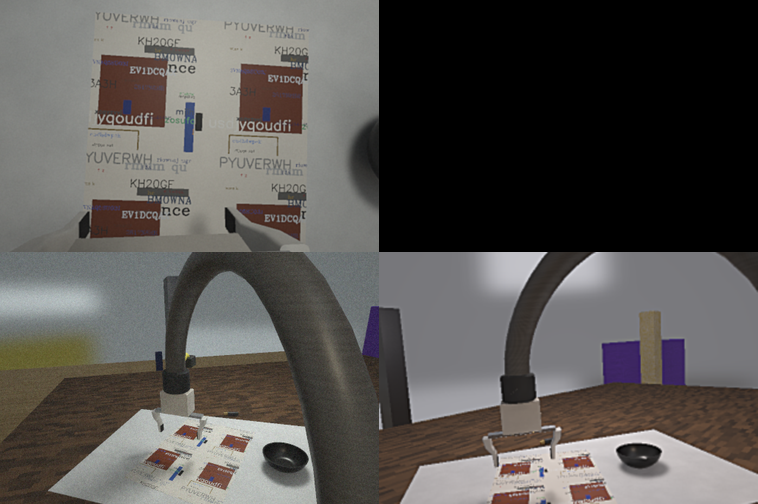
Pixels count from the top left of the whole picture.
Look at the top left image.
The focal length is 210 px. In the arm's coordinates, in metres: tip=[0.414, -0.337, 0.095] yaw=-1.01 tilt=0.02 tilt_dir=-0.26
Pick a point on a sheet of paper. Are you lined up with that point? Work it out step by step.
Sheet of paper: pixel (195, 126)
Going straight down, the gripper lands at: (157, 195)
Offset right in the image ≈ 0.039 m
Offset up in the image ≈ 0.063 m
Image right, in the arm's axes = (cos(yaw), sin(yaw)) = (cos(-1.01), sin(-1.01)) = (0.532, -0.847)
Image up, in the arm's axes = (-sin(yaw), cos(yaw)) = (0.847, 0.532)
Move = offset right · image right + offset up · image up = 0.039 · (0.532, -0.847) + 0.063 · (0.847, 0.532) = (0.074, 0.000) m
New position = tip + move = (0.414, -0.337) + (0.074, 0.000) = (0.488, -0.337) m
Distance to move = √(0.074² + 0.000²) = 0.074 m
Lined up (within 0.02 m)? 0.074 ≥ 0.02, so no
